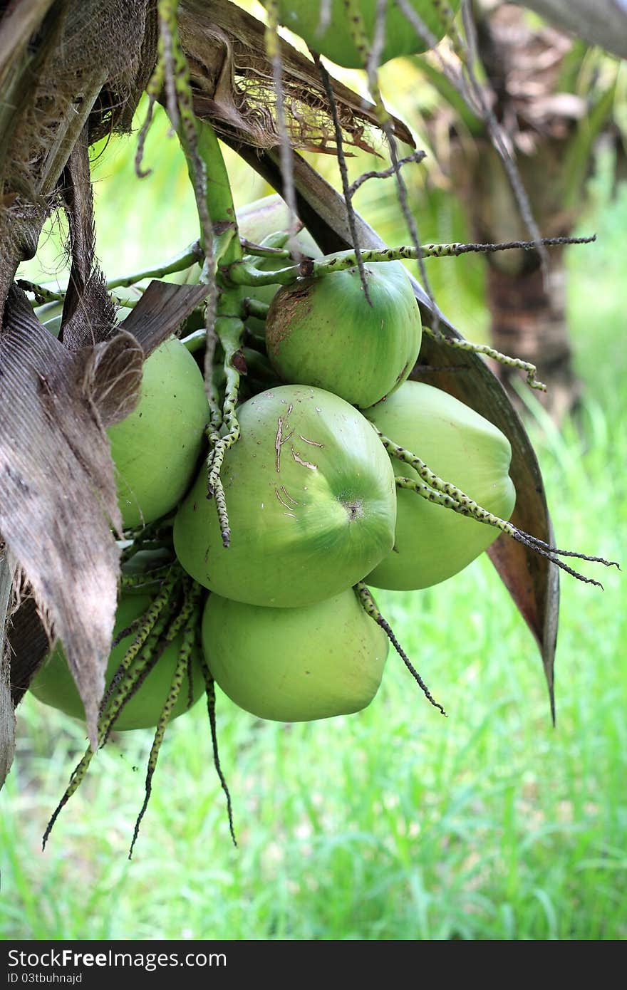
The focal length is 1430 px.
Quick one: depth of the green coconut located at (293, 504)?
112.4 cm.
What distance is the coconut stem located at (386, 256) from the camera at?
Depth: 113.1 cm.
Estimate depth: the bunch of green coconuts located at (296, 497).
It's roughly 112.6 cm from the lens.
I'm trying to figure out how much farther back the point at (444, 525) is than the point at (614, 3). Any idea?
Something like 32.2 cm.
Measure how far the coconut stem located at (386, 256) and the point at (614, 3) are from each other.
Looks like 28.4 cm.
